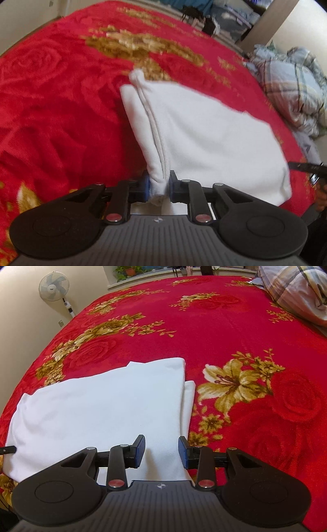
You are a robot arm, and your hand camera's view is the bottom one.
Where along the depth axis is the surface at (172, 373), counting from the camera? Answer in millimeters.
~231 millimeters
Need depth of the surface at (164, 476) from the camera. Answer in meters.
~0.144 meters
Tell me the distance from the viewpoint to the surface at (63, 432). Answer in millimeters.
~219 millimeters
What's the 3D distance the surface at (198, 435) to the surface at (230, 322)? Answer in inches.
~15.4 inches
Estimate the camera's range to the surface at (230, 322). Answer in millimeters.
~400 millimeters
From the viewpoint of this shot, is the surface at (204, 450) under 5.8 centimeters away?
No
